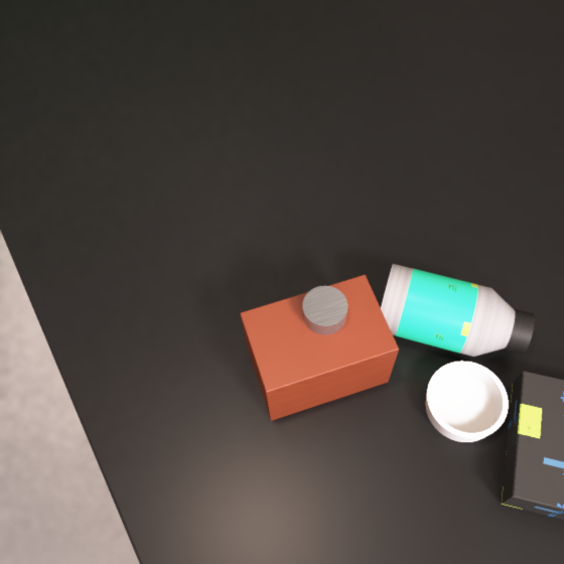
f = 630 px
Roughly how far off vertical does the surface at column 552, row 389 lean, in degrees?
90 degrees
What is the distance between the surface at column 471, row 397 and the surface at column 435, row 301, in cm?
8 centimeters
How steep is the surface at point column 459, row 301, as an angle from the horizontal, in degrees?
5 degrees
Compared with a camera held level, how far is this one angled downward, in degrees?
61 degrees
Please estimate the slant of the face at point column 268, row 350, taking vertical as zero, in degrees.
90 degrees
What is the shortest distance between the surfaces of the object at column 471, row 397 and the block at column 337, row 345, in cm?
3 centimeters
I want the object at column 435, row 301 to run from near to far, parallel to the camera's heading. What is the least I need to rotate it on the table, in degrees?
69 degrees
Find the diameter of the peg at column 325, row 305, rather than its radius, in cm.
3 centimeters
